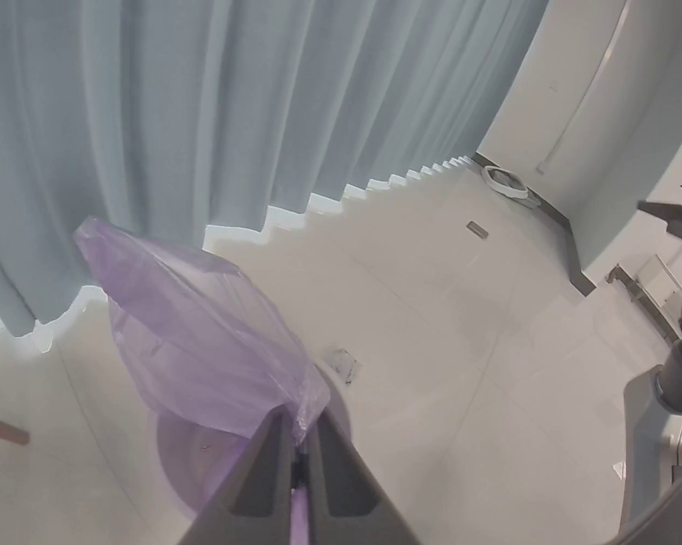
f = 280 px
<question>Is it the spot at 406,127 or the spot at 197,197 that's farther from the camera? Answer in JSON.</question>
<answer>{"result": "spot at 406,127"}</answer>
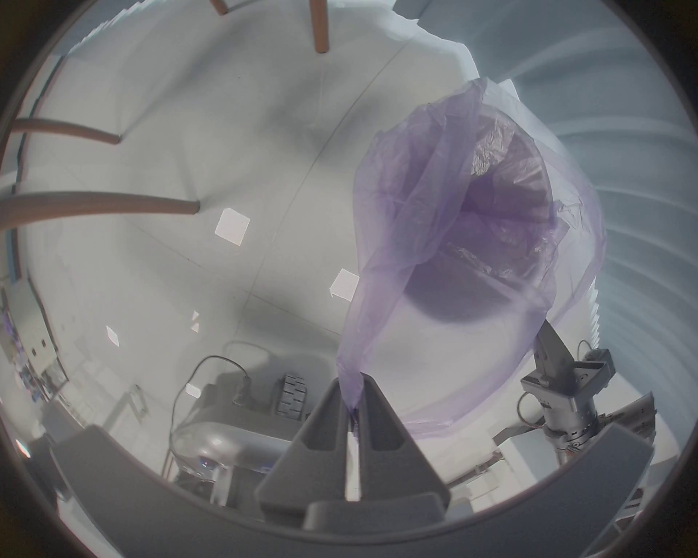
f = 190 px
<question>Is it the spot at 313,337 or the spot at 340,214 that's farther from the camera? Answer in JSON.</question>
<answer>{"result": "spot at 313,337"}</answer>
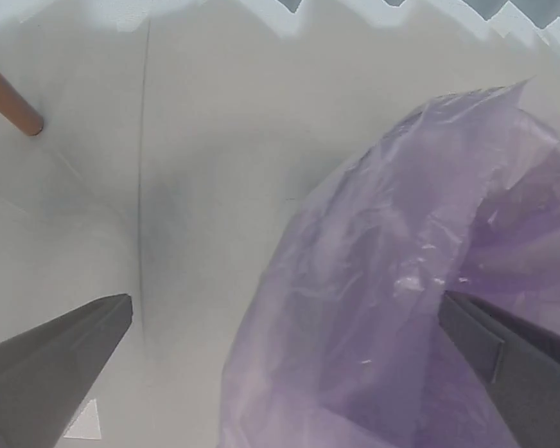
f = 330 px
<question>Is it the spot at 139,420 or the spot at 223,96 that's farther from the camera? Answer in JSON.</question>
<answer>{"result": "spot at 223,96"}</answer>
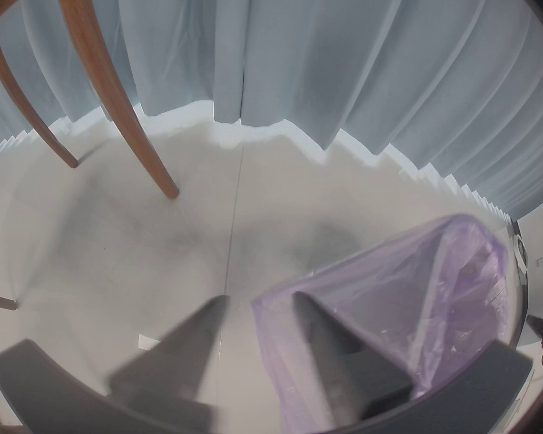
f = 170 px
<question>Is it the spot at 116,118 or the spot at 213,157 that's farther from the camera? Answer in JSON.</question>
<answer>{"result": "spot at 213,157"}</answer>
